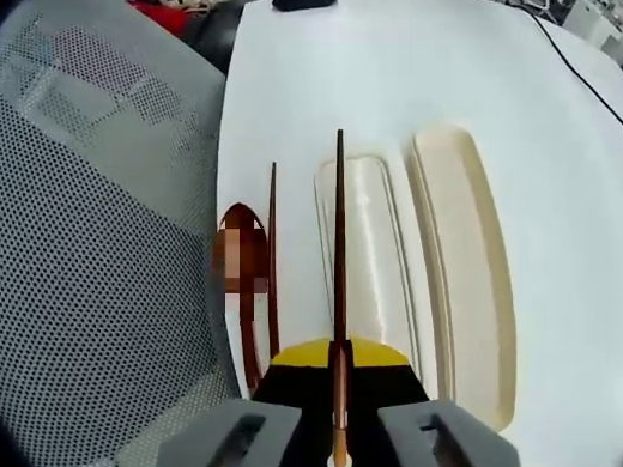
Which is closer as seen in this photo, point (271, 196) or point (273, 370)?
point (273, 370)

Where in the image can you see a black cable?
(593, 90)

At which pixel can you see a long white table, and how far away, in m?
(356, 67), 0.217 m

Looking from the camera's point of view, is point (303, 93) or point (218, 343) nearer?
point (218, 343)

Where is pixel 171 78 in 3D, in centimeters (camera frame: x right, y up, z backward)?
(-13.7, 14.6, -18.2)

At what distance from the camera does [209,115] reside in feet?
0.74

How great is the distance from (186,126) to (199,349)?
0.20 metres

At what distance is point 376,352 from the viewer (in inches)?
3.61

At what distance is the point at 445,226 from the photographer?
0.529 ft

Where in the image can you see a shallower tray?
(369, 247)

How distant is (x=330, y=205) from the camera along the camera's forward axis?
184 mm

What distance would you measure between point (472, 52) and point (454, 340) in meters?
0.33

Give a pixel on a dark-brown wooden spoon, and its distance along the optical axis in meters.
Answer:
(245, 295), 0.169 meters

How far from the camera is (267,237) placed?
18.5 centimetres

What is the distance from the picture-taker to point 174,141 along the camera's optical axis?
19.1 cm

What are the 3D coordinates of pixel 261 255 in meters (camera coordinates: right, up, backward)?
(-0.035, -0.015, -0.174)

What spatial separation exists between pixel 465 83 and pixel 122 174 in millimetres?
328

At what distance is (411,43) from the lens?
0.22 m

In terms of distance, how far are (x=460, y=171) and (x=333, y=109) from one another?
0.397 ft

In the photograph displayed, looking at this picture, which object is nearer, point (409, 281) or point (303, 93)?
point (409, 281)

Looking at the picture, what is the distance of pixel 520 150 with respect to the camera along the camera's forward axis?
17.2 centimetres
